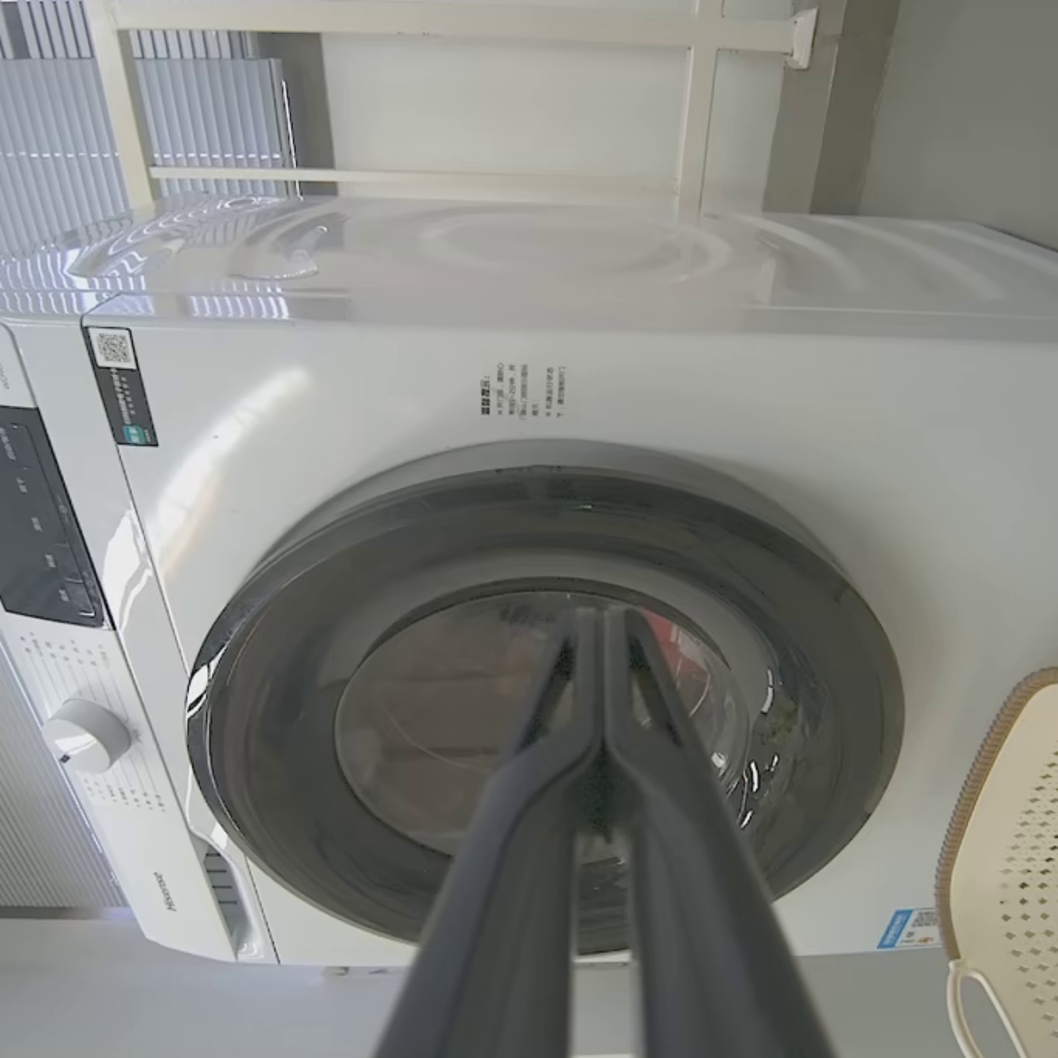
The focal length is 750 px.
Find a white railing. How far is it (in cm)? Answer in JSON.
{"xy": [699, 31], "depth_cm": 94.5}
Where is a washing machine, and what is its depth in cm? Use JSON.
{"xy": [327, 429], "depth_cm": 39.9}
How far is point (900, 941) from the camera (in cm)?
69.9
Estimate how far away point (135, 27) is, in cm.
84.6
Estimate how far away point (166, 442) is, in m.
0.403
